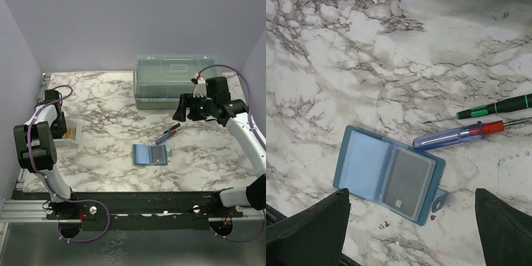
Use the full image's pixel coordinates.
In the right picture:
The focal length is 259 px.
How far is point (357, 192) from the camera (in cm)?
39.4
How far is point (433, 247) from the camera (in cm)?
37.8
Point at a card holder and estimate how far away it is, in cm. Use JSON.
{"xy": [388, 172], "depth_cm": 37.7}
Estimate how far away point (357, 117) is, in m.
0.399
